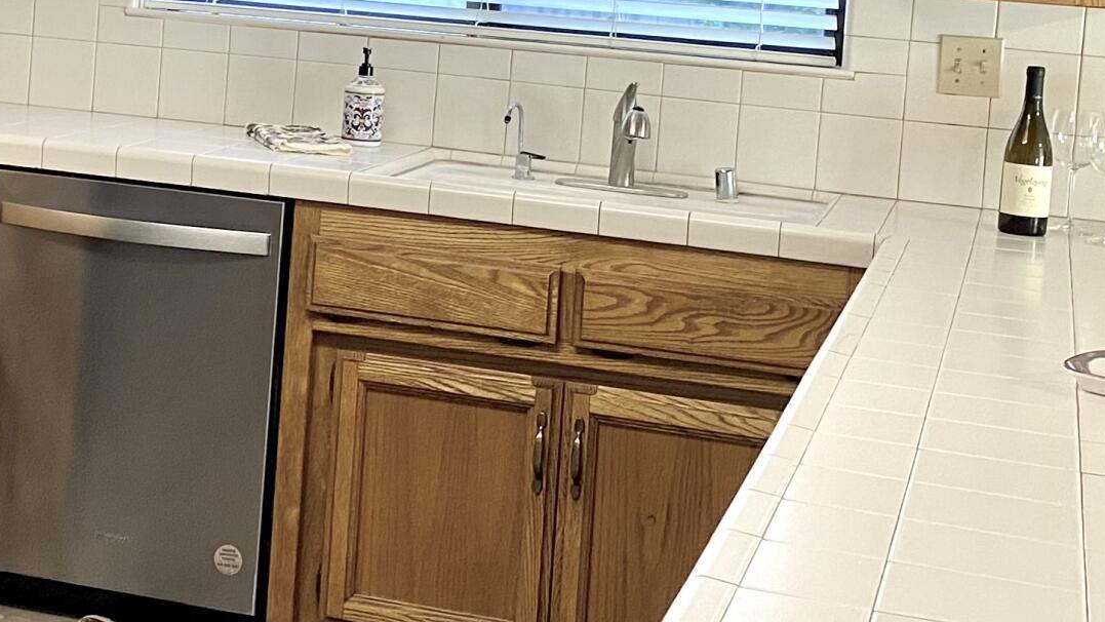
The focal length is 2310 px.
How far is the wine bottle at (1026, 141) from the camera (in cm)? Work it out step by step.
Endpoints: (1036, 65), (1021, 236)
True size ≈ 30.2 cm
Apparent size = √((1036 − 1021)² + (236 − 65)²) = 172 px
Depth = focal length × true size / apparent size = 2310 × 30.2 / 172 = 405.6 cm
